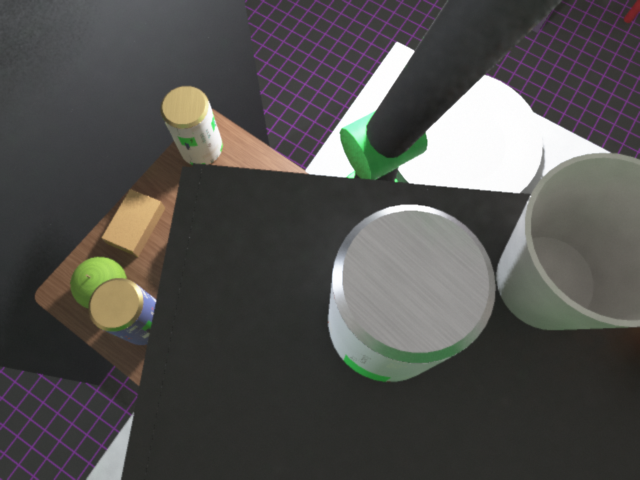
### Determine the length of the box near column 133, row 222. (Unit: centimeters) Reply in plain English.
It comes to about 8.5 centimetres.

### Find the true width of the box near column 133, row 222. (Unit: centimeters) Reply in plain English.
5.7 centimetres or so.

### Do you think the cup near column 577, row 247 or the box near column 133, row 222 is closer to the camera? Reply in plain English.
The cup is closest.

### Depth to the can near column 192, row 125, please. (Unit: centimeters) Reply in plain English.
Its depth is about 74.9 centimetres.

